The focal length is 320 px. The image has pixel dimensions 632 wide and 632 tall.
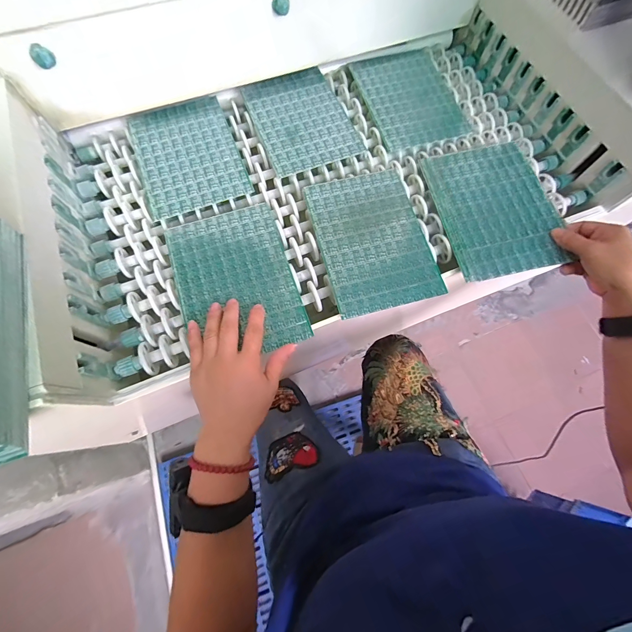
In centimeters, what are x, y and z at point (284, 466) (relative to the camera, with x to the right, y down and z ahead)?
(-5.3, 25.6, 55.9)

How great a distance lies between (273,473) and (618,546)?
458 mm

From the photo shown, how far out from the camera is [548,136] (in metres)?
0.487

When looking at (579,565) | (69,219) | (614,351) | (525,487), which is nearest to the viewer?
(579,565)

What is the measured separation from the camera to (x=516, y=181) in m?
0.440

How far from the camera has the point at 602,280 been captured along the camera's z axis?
37.5 cm

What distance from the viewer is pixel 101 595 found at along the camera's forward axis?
3.915 ft

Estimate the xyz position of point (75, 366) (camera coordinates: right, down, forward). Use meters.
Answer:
(-0.237, 0.048, 0.323)

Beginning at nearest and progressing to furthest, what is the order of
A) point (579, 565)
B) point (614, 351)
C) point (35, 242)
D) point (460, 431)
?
point (579, 565) < point (35, 242) < point (614, 351) < point (460, 431)

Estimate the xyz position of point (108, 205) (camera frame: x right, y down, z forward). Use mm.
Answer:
(-298, -161, 459)

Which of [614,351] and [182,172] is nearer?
[614,351]

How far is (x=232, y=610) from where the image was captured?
308 mm

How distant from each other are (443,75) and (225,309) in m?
0.545

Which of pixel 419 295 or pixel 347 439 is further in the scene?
pixel 347 439

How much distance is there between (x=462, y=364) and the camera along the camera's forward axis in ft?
4.209

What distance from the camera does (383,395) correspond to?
0.643 meters

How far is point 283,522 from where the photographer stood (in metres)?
0.497

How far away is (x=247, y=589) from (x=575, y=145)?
0.706 metres

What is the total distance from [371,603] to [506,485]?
130.8cm

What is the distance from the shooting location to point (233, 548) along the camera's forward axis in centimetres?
32.9

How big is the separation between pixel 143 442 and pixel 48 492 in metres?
0.447

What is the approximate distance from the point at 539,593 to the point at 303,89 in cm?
63.5

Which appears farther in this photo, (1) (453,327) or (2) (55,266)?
(1) (453,327)
